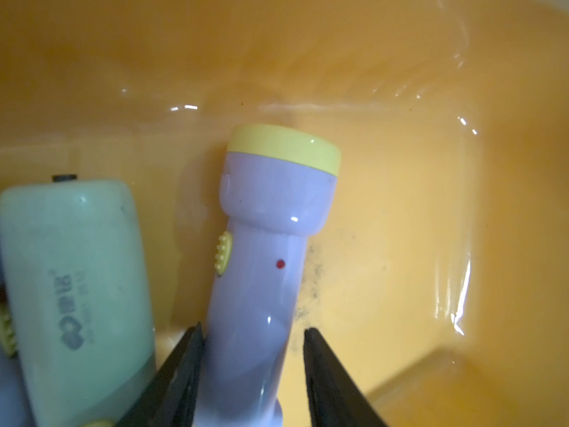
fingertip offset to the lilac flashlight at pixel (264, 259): 0.3 cm right, 3.3 cm up, 0.7 cm forward
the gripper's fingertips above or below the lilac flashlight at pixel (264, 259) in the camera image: Below
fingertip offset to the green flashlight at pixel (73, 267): 4.9 cm left, 4.6 cm up, 1.2 cm back
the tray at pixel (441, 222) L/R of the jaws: Right
